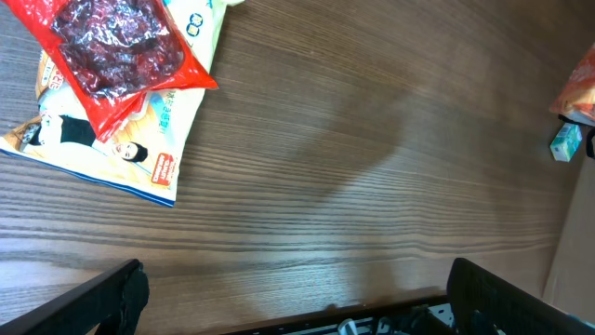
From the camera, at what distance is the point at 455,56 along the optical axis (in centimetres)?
46.6

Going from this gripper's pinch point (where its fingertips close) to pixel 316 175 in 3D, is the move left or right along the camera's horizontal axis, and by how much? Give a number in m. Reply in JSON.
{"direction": "right", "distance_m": 0.027}

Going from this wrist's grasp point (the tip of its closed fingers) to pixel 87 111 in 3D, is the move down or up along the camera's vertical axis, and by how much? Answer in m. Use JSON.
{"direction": "up", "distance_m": 0.077}

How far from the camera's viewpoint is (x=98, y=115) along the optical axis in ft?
0.740

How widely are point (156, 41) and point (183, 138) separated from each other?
0.083m

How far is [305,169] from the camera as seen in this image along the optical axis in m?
0.382

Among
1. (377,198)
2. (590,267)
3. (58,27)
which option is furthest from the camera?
(590,267)

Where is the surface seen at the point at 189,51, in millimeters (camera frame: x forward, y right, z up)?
(247, -88, 96)

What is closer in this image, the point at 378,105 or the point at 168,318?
the point at 168,318

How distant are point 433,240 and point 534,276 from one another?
42.1 centimetres

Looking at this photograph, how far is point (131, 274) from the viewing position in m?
0.087

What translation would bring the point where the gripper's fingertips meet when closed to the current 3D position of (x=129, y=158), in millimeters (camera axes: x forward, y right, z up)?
(155, -138, 42)

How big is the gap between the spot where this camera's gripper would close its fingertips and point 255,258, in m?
0.292

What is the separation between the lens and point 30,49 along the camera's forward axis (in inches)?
9.56

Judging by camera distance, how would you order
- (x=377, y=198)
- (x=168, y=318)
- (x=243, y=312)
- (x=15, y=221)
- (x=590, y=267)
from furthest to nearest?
(x=590, y=267) → (x=377, y=198) → (x=243, y=312) → (x=168, y=318) → (x=15, y=221)

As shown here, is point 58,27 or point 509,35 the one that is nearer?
point 58,27

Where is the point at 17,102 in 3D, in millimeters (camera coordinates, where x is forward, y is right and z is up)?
(245, -229, 54)

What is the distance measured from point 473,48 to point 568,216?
0.580m

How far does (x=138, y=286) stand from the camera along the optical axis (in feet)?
0.299

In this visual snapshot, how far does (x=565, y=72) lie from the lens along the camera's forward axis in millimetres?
622

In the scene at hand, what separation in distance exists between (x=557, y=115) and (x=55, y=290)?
895 mm

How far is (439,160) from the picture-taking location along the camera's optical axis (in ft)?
1.622

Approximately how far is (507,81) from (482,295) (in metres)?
0.601

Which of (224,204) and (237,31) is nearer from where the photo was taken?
(237,31)

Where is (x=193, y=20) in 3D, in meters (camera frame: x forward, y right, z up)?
(0.258, -0.088, 0.128)

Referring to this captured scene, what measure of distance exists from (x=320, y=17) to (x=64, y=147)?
290 millimetres

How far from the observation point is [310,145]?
0.379 m
